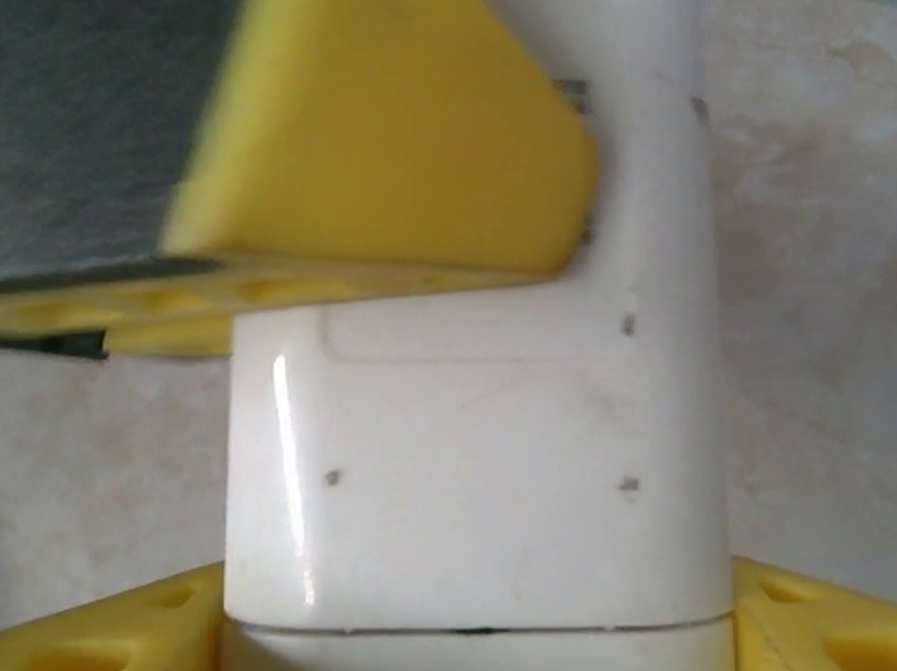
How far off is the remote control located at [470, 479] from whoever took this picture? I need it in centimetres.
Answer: 7.3
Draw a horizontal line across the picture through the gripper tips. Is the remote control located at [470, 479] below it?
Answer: no
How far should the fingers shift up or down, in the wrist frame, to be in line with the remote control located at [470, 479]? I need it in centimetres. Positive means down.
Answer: -2.6
